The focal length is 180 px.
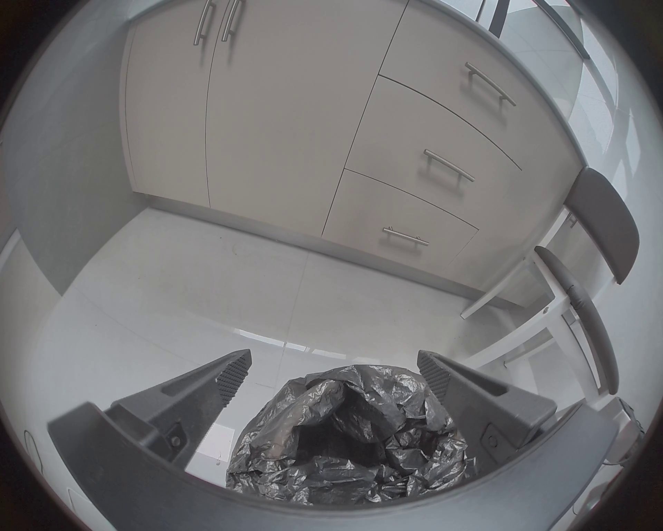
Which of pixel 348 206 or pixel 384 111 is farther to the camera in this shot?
pixel 348 206

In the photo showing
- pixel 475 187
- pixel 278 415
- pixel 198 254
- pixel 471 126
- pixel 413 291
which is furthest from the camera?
pixel 413 291

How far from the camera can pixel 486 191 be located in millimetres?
370

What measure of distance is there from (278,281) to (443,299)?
0.689 meters

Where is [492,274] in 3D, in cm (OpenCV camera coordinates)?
(65.6, 3.2, 57.7)

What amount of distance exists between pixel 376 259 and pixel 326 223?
25.9 centimetres

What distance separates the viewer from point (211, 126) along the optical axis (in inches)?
12.72

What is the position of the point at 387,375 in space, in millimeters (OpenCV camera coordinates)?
(59, 115, 166)

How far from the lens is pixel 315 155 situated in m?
0.378

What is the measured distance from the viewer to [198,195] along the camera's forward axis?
0.465 metres

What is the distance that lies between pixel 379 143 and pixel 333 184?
0.148 metres

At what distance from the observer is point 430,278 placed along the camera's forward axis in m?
0.703

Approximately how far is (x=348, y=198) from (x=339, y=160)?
99 mm

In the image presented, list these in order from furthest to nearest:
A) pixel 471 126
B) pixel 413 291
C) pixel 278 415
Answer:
1. pixel 413 291
2. pixel 471 126
3. pixel 278 415

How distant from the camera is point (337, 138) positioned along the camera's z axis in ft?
1.137

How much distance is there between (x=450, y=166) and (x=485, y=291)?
63.1cm

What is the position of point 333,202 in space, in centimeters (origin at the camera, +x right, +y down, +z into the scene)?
(0.4, -17.1, 46.1)

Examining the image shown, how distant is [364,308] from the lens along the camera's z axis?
0.561 m

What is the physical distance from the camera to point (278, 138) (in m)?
0.353

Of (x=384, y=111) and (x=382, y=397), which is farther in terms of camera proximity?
(x=384, y=111)

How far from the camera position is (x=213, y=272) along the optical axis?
18.74 inches

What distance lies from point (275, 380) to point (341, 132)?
566 millimetres

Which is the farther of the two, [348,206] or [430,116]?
[348,206]
